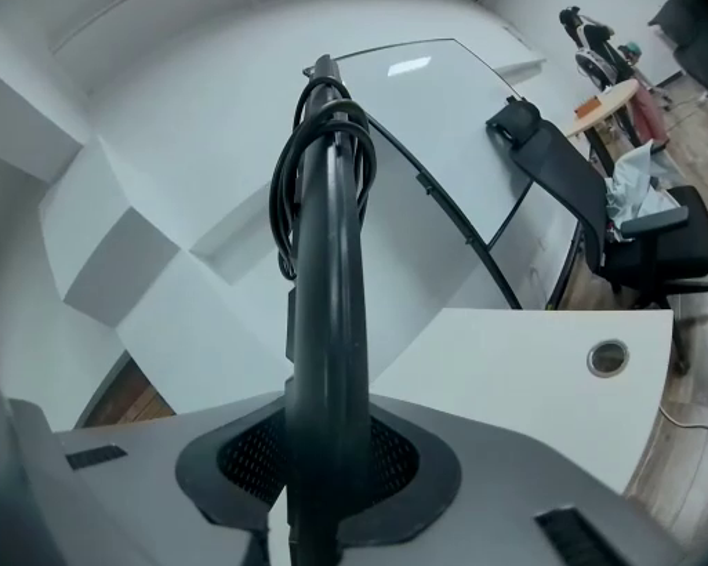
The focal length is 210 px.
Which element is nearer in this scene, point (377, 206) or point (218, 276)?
point (218, 276)

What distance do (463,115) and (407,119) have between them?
28.9cm

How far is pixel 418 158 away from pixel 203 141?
0.78m

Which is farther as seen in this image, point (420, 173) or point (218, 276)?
point (218, 276)

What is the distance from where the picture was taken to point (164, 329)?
487 millimetres

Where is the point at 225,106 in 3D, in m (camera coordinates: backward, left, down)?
(-0.610, 0.506, -0.738)

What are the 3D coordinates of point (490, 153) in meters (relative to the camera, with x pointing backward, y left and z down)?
(-0.666, -0.535, -0.492)

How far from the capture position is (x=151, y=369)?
462 mm

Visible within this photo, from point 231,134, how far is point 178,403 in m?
0.98

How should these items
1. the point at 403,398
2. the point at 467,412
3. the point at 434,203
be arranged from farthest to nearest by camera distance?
the point at 434,203 > the point at 403,398 > the point at 467,412

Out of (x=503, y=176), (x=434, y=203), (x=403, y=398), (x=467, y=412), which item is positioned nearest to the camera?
(x=467, y=412)

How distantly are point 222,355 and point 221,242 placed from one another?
1.403 feet

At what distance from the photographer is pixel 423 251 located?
2.925ft

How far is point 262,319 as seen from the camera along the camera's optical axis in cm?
72.6

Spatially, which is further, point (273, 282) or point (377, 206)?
point (377, 206)

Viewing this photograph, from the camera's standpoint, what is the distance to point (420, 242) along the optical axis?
892 millimetres

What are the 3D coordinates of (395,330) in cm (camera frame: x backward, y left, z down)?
(-83.9, -17.2, 19.5)

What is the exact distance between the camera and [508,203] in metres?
0.66

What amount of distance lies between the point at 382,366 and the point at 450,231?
68.1cm

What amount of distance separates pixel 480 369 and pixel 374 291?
0.50 metres

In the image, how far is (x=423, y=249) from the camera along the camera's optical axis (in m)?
0.89

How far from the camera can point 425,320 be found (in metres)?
0.87

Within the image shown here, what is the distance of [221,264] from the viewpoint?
70.4 cm
